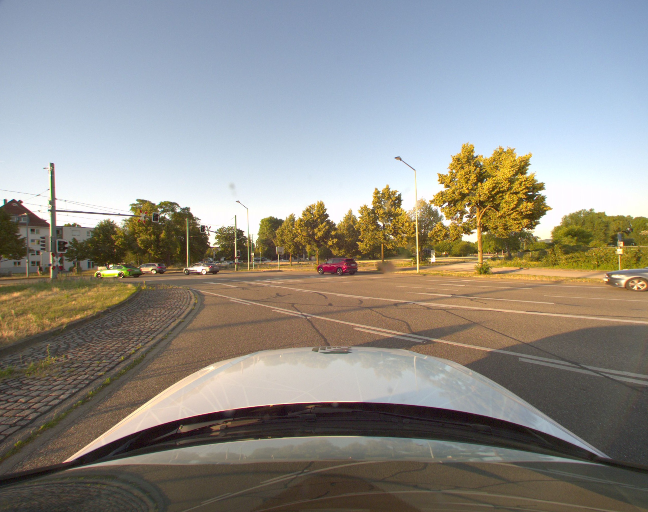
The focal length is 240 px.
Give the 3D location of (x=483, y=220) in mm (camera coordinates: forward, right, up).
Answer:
(18445, 11786, 2528)

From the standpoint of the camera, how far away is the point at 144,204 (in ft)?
132

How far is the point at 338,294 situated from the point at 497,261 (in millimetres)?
26842

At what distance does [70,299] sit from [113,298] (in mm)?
1400

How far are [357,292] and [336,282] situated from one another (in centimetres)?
457

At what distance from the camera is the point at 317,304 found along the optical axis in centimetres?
816

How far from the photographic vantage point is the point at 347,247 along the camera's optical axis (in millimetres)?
38949

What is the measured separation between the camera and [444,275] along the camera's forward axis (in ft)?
62.7

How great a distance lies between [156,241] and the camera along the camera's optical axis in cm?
4260

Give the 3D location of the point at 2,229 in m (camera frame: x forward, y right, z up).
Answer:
(34.04, -45.78, 3.54)

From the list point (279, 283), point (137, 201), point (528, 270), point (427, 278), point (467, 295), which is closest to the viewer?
point (467, 295)

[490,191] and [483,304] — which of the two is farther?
[490,191]

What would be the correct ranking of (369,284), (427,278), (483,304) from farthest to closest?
(427,278) > (369,284) > (483,304)

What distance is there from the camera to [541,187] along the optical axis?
58.8 feet

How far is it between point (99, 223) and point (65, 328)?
5696 cm

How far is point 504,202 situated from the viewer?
1636cm

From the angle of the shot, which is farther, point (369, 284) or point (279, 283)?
point (279, 283)

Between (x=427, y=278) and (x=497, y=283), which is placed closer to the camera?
(x=497, y=283)

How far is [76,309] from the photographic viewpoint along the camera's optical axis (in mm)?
6795

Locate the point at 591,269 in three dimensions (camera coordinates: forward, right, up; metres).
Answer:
(18.64, 20.22, -1.12)

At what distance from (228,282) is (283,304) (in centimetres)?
1057

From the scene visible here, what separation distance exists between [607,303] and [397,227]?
1937 centimetres

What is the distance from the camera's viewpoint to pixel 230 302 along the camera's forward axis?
8.60 metres
